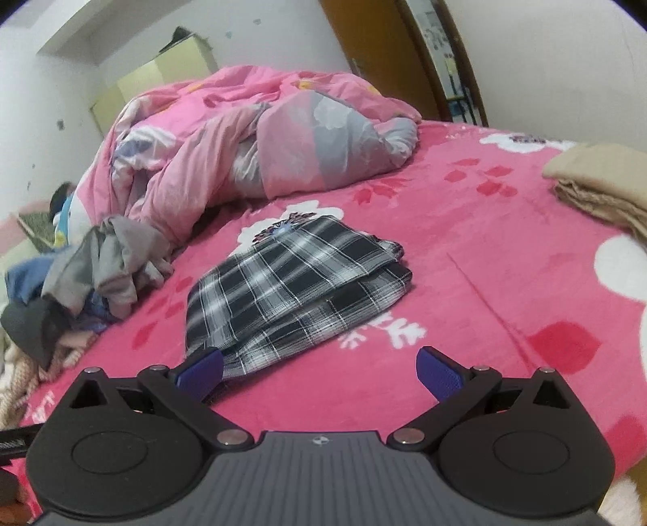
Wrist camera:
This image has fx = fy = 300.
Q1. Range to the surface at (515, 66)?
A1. 40.1 inches

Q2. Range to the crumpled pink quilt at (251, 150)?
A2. 26.4 inches

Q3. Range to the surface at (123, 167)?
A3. 27.5 inches

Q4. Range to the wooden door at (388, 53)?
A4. 73.3 inches

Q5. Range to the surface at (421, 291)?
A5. 10.1 inches

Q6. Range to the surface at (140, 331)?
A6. 17.7 inches

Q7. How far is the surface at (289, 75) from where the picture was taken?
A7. 36.0 inches

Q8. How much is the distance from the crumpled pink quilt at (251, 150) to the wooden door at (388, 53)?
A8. 79.3 inches

